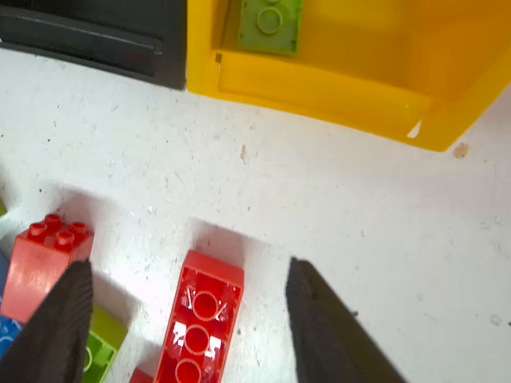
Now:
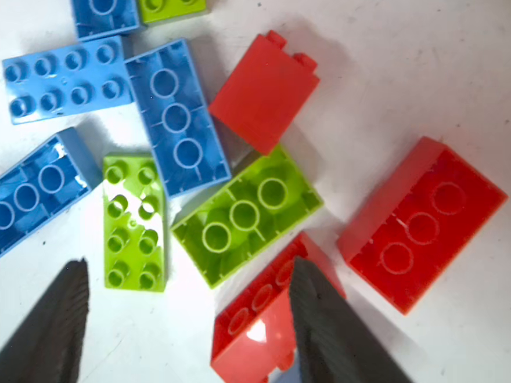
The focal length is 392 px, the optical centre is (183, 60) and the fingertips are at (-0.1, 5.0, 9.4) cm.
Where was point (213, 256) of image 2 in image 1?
out of view
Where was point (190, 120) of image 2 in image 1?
[0, 321]
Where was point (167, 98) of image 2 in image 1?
out of view
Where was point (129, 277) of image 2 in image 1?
out of view
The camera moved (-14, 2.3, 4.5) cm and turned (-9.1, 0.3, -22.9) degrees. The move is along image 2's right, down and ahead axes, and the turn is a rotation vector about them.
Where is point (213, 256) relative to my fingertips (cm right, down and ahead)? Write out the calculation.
In image 1: out of view, so can't triangulate
Depth ≈ 18.5 cm
Right of the camera ≈ 1.4 cm
Down from the camera ≈ 8.7 cm
Offset = (right, down, depth) - fingertips = (1.4, 8.7, 18.5) - (-0.1, 5.0, 9.4) = (1.5, 3.7, 9.1) cm
Between the fingers? no
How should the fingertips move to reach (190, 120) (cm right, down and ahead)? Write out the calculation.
In image 1: (0, 321)
Lens distortion: small
Without the rotation = (0, 321) rotated by (9.1, -0.3, 22.9) degrees = (-59, 159)
Shift in x = -59 - 190 = -249 px
Pixels from centre = -59 - 183 = -242 px
Depth = (focal length * move right - pixels from centre * move ahead) / shift = (392 * (-14) - (-242) * 4.5) / (-249) = (-5488 - (-1089)) / (-249) = -4399 / (-249) = 17.7 cm
Right of the camera ≈ 0.3 cm
Down from the camera ≈ 2.5 cm
Offset = (right, down, depth) - fingertips = (0.3, 2.5, 17.7) - (-0.1, 5.0, 9.4) = (0.4, -2.5, 8.3) cm
Between the fingers? no
